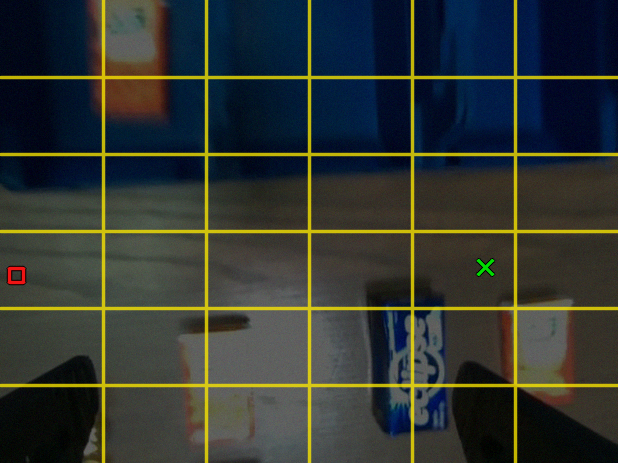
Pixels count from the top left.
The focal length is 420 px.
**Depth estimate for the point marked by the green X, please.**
Around 27.2 cm.

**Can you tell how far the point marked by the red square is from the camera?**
Around 21.7 cm.

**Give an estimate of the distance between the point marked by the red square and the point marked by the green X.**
Around 27.8 cm.

